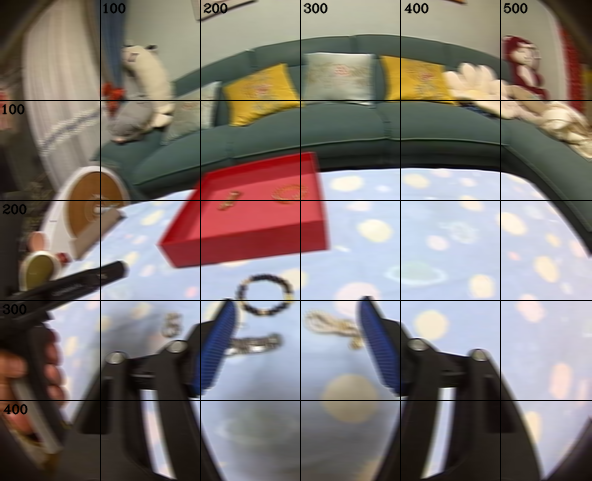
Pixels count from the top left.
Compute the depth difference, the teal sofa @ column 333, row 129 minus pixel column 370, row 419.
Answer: about 72.7 centimetres
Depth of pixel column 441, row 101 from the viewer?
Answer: about 88.6 centimetres
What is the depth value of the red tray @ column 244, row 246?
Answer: about 28.6 centimetres
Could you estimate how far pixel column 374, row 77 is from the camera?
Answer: about 105.2 centimetres
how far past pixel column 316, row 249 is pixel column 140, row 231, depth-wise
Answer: about 14.9 centimetres
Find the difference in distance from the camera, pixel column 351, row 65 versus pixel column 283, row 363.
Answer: about 79.5 centimetres
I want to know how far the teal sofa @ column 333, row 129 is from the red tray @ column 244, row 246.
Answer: about 77.4 centimetres
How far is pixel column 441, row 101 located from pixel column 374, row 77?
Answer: about 42.8 centimetres
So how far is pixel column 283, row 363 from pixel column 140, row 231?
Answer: about 44.9 centimetres
